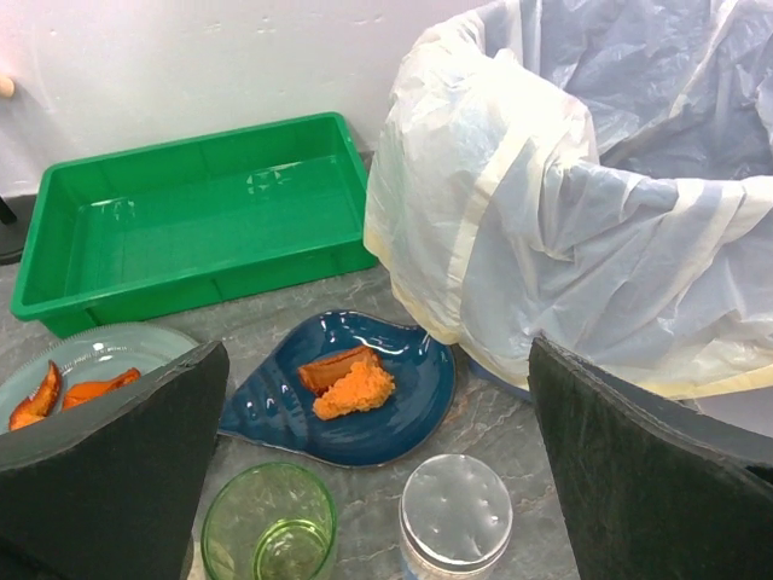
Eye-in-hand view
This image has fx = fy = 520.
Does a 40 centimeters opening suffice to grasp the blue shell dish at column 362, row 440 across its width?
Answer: Yes.
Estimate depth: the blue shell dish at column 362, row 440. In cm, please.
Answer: About 43.8 centimeters.
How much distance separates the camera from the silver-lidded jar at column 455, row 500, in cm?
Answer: About 26.9 centimeters.
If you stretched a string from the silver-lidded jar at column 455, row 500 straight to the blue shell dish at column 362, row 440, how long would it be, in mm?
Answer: About 178 millimeters.
